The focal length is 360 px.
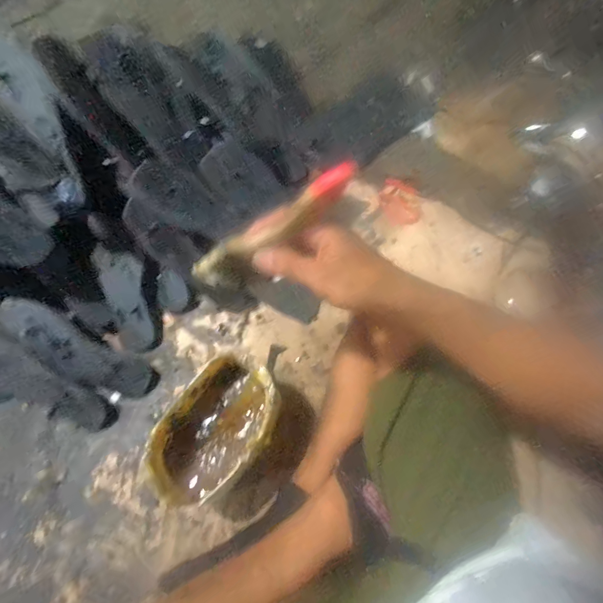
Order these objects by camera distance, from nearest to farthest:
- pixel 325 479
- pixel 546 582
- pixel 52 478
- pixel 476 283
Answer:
1. pixel 546 582
2. pixel 325 479
3. pixel 52 478
4. pixel 476 283

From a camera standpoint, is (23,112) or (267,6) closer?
(23,112)

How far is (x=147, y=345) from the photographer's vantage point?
24.67 inches

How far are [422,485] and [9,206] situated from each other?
0.659 meters

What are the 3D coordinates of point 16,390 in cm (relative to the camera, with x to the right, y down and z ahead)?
(-45.4, 14.2, 57.4)

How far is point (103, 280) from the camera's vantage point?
0.598 meters

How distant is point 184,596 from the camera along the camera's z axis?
40.6 cm

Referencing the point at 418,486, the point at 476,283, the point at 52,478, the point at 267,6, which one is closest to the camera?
the point at 418,486

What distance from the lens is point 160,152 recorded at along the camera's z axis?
56.7 cm

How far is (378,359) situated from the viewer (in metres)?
0.480

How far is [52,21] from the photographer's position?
0.913m

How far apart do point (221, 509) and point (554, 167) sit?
2.894 ft

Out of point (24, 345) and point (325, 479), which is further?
point (24, 345)

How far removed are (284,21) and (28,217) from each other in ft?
2.602

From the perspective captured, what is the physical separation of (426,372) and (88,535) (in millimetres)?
535

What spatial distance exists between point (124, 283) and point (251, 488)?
39.0 cm

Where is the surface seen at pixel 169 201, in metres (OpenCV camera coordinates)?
(-0.211, -0.159, 0.574)

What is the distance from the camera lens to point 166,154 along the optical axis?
572mm

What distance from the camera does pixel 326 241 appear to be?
12.25 inches

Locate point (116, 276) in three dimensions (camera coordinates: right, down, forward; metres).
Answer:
(-0.308, -0.042, 0.602)

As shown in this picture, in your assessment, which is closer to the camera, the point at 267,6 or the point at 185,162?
the point at 185,162

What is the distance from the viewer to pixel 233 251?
1.049ft

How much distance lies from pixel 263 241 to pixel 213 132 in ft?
1.311
